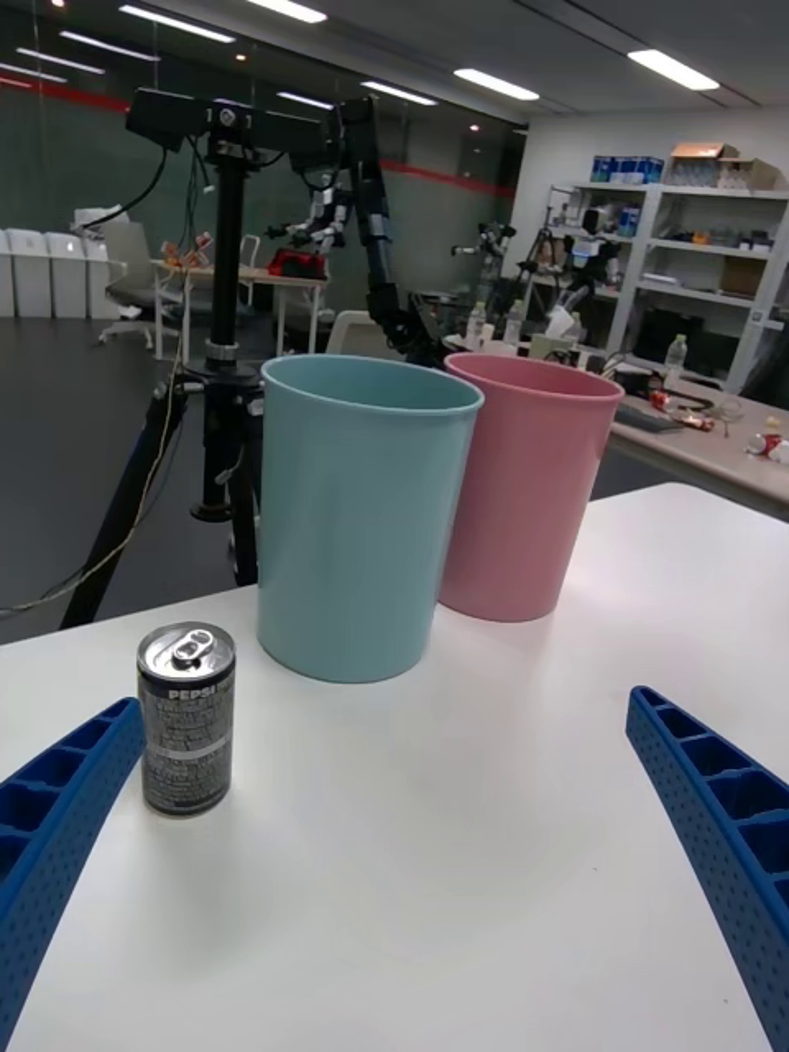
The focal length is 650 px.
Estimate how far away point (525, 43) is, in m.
5.62
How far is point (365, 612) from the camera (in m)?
0.47
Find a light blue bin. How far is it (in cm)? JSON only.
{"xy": [360, 495], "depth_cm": 42.9}
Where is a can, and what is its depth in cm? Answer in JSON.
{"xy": [188, 687], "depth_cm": 33.3}
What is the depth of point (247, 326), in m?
6.34
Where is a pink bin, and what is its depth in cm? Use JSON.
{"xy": [535, 454], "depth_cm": 53.8}
